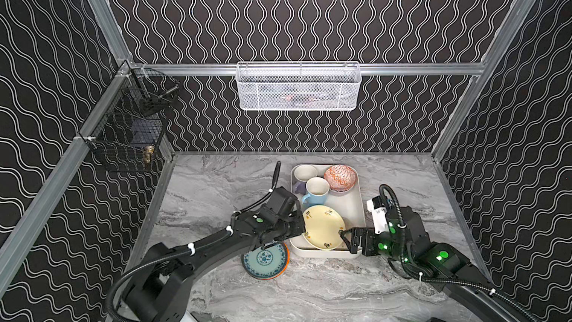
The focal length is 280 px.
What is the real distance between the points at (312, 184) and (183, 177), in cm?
53.4
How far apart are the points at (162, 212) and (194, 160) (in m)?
0.276
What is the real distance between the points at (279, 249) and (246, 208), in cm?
30.1
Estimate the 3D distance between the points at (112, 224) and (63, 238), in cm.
19.1
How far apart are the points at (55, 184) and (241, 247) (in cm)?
43.9
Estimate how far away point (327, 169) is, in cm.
106.6
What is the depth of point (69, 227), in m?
0.698
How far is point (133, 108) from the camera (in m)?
1.001
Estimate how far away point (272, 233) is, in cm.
64.9
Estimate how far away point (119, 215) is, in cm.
91.4
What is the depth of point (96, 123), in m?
0.751
